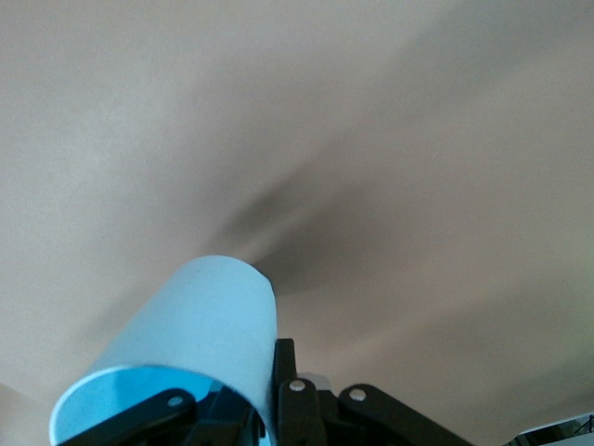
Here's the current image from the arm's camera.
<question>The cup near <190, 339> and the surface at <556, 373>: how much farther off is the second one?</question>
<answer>Approx. 42.4 cm</answer>
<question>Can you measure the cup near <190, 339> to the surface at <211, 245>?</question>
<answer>Approx. 32.1 cm</answer>
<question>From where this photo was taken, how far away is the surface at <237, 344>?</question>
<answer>Approx. 13.0 cm</answer>
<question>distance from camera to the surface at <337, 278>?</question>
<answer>Approx. 45.8 cm</answer>
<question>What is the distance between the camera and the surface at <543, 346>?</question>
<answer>Approx. 51.4 cm</answer>
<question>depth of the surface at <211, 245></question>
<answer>Approx. 43.5 cm</answer>
